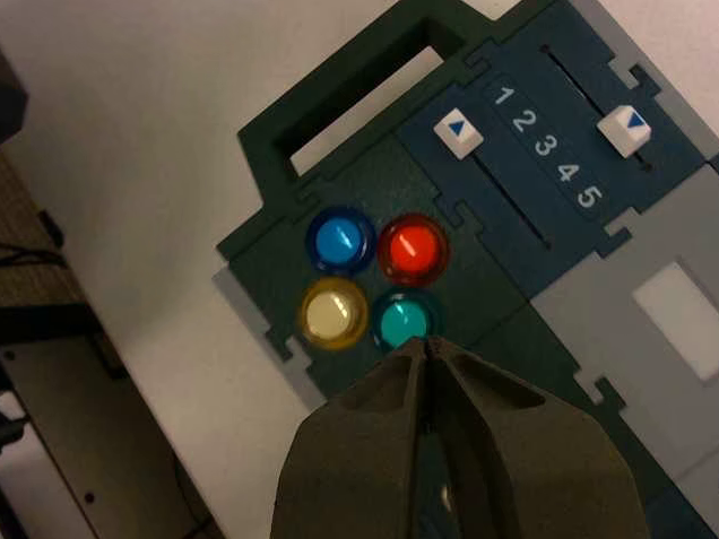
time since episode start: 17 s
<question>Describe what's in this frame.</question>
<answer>A dark gripper is over a task board on a pale table, with four round coloured buttons, two white sliders and a printed 1 to 5 scale.</answer>
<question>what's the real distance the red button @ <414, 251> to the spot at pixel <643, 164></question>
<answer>4.3 inches</answer>
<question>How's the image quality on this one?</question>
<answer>It's dim and a bit soft, but the main parts are still readable.</answer>
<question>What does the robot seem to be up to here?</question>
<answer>Likely pressing a button on the board</answer>
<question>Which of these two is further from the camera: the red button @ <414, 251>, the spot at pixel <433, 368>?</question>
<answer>the red button @ <414, 251></answer>
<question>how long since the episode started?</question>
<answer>17 s</answer>
